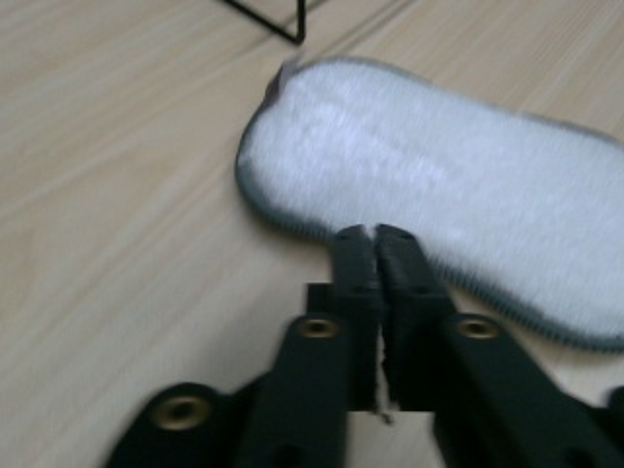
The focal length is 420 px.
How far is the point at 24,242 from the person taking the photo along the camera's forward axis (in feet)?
0.494

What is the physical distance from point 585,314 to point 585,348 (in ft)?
0.037

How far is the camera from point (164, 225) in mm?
156

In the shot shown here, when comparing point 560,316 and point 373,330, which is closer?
point 373,330

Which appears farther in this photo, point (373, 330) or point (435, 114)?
point (435, 114)

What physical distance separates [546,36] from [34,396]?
280 millimetres

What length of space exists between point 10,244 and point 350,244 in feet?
0.410

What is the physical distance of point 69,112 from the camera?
18.1 centimetres

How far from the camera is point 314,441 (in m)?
0.048

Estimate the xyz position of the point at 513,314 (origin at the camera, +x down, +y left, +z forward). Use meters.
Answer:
(0.027, -0.068, 0.138)

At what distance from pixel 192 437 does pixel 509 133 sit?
15.9 cm

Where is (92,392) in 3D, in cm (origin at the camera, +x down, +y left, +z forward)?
(4.7, 6.5, 12.8)

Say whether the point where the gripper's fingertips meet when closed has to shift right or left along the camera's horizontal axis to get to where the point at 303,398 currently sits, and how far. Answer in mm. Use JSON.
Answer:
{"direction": "left", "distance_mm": 17}

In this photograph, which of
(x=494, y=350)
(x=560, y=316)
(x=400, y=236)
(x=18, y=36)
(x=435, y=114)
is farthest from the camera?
(x=18, y=36)

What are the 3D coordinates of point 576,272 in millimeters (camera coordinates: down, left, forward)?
(13, -90, 139)

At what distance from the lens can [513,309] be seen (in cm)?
13.6

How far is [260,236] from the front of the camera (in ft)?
0.512

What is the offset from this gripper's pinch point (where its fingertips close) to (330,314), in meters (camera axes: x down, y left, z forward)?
(0.008, 0.013, -0.035)

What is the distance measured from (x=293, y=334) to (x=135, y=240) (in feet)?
0.338

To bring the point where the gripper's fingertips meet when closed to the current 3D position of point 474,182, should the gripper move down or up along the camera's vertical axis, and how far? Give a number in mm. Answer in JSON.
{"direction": "up", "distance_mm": 25}

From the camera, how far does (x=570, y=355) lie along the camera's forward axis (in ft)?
0.455

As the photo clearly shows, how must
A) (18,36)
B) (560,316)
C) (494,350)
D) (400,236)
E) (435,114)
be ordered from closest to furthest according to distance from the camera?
(494,350) → (400,236) → (560,316) → (435,114) → (18,36)

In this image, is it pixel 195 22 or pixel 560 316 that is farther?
pixel 195 22

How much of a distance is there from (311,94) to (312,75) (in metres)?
0.012

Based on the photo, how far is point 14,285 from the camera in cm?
14.3

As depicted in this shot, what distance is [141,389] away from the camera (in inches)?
5.08

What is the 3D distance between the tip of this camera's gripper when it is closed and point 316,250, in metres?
0.045
